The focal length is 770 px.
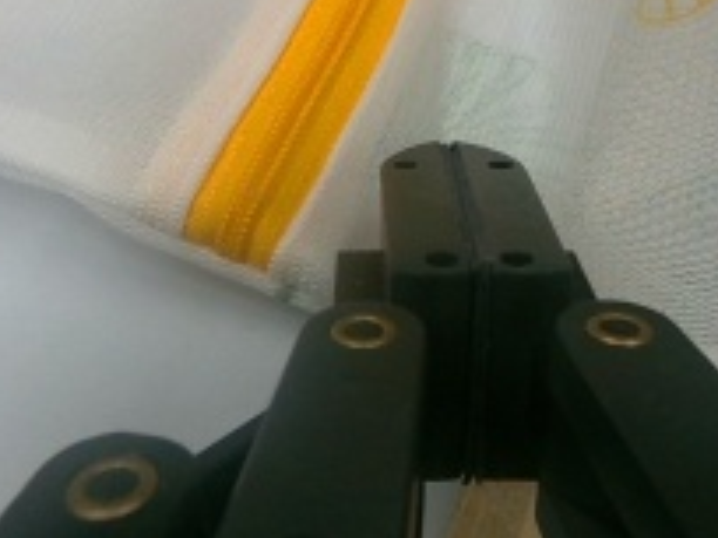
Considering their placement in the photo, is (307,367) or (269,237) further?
(269,237)

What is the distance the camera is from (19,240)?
4.56 inches

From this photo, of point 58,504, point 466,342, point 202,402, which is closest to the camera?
point 58,504

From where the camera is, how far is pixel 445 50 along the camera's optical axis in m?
0.123

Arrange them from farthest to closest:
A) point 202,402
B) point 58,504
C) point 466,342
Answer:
point 202,402, point 466,342, point 58,504

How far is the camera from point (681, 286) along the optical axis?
0.310ft

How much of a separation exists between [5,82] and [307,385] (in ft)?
0.260

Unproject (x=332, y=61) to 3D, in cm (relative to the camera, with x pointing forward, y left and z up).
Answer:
(11.6, 0.4, 3.2)

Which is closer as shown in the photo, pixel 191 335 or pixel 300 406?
pixel 300 406

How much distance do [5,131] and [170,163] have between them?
0.026 metres

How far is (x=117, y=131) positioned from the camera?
11.1 centimetres

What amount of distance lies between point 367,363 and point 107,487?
0.024 metres

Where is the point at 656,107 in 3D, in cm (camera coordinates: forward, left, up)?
(10.2, -4.1, 2.2)

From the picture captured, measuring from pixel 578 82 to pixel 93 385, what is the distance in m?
0.083

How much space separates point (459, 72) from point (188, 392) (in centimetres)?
6.5

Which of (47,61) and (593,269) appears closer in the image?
(593,269)

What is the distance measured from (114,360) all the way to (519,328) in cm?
5.8

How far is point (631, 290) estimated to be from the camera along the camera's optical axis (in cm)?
9.5

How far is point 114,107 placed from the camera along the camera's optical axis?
11.3 cm

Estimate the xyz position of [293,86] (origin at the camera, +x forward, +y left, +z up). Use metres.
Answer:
(0.112, 0.009, 0.027)

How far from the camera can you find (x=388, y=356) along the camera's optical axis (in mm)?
71

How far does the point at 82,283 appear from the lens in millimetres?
113

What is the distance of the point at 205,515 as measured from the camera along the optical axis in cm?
6.3
